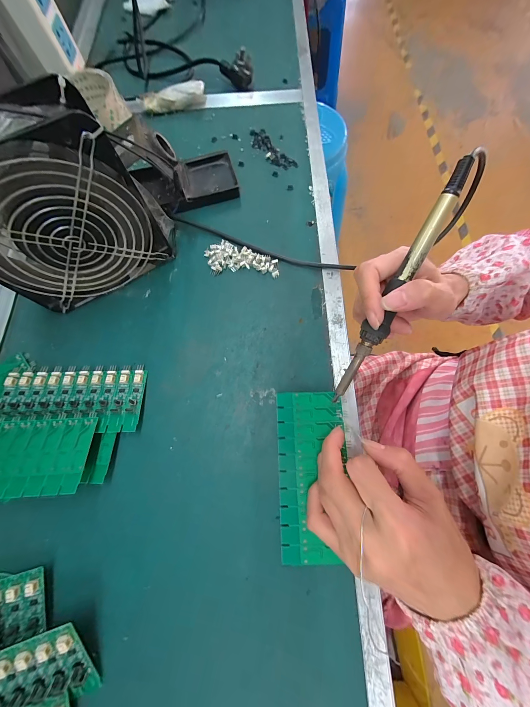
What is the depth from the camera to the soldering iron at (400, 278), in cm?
19.3
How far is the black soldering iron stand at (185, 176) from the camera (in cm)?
30.2
